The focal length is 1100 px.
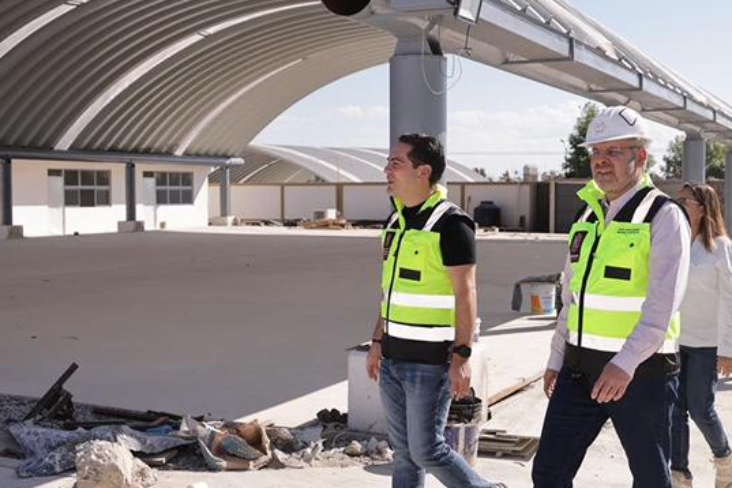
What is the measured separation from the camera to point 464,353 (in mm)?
4898

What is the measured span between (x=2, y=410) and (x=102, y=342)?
391 cm

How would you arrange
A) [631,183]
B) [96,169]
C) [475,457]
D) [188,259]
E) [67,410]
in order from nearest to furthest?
[631,183], [475,457], [67,410], [188,259], [96,169]

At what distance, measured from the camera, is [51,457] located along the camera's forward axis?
6782 mm

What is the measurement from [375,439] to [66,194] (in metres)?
37.7

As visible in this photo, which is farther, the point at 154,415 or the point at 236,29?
the point at 236,29

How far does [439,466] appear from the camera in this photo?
4960 mm

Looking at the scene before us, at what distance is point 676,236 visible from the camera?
4.40 m

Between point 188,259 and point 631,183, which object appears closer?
point 631,183

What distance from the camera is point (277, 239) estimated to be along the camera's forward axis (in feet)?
127

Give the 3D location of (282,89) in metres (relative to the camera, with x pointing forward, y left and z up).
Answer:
(47.77, 3.66, 6.74)

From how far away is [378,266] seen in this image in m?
25.8

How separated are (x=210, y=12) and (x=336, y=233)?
11983mm

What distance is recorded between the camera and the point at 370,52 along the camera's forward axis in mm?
45041

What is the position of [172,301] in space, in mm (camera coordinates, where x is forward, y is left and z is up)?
(17054, 3045, -909)

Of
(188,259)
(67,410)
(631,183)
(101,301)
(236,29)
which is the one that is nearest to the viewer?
(631,183)

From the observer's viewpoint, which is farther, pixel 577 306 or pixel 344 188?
pixel 344 188

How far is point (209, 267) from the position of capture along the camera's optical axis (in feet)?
81.1

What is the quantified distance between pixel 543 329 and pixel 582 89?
3.81 metres

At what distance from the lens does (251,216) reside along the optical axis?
2224 inches

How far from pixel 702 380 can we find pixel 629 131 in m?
2.30

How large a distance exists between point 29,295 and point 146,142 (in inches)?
1061

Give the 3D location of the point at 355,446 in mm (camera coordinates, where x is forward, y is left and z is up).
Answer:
(7344, 79, -1354)
